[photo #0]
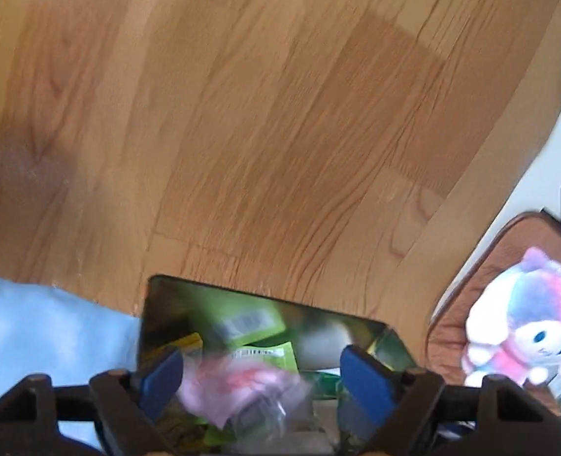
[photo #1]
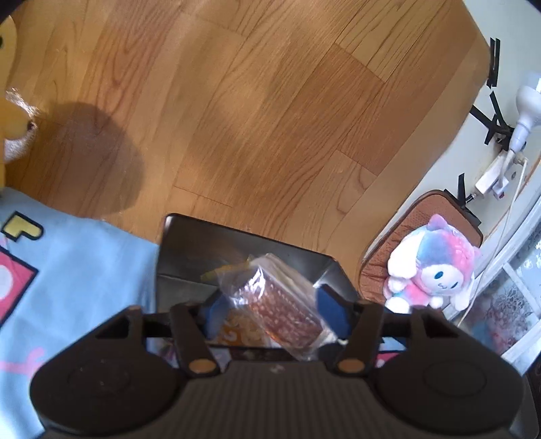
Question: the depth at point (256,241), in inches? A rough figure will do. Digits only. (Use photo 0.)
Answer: 14

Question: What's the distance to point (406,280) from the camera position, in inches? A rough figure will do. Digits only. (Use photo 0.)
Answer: 16

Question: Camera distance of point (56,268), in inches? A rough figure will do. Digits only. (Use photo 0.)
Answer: 11

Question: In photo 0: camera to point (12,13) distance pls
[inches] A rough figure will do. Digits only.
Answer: 8

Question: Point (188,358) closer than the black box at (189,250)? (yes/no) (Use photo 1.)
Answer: yes

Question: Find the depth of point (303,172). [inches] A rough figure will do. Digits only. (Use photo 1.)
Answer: 13

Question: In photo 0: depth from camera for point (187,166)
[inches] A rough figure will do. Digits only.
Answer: 12

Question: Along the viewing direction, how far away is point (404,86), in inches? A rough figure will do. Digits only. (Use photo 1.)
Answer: 10

